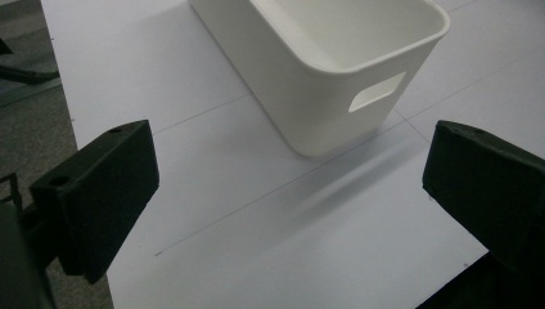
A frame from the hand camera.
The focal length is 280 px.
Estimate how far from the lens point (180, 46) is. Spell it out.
Two hundred eighty-six millimetres.
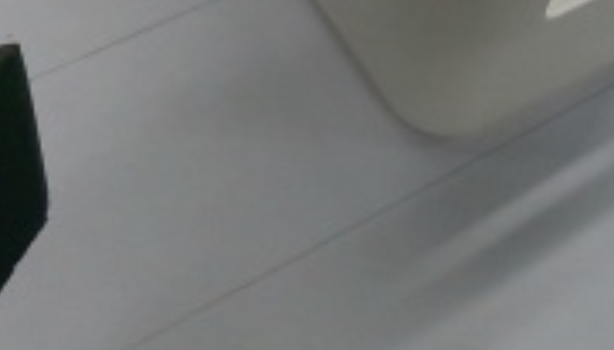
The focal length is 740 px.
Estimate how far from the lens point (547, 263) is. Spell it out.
One hundred ninety-eight millimetres.
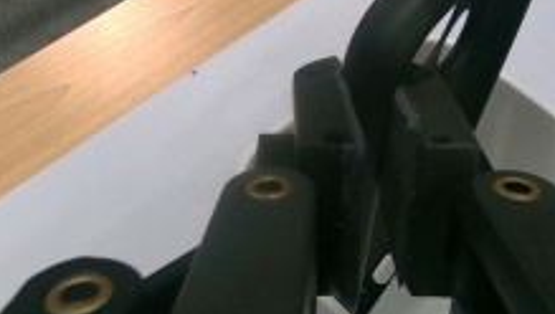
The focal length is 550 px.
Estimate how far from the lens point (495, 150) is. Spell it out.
Two hundred millimetres.
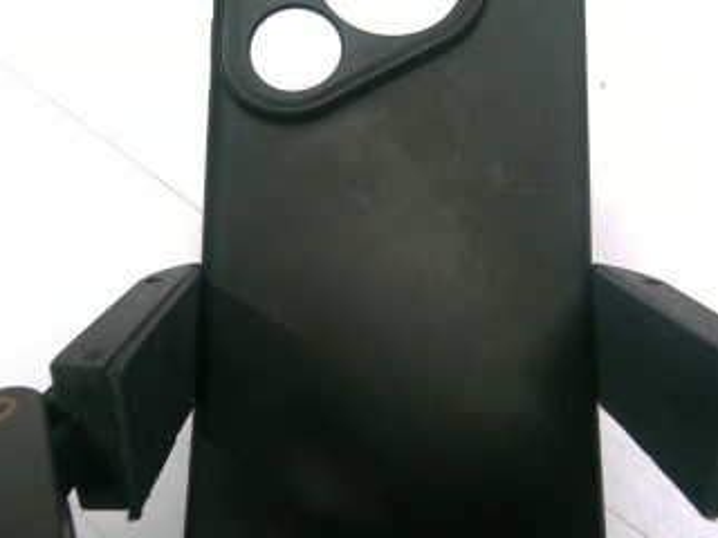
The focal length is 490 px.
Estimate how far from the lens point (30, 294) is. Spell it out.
One hundred sixty-two millimetres.
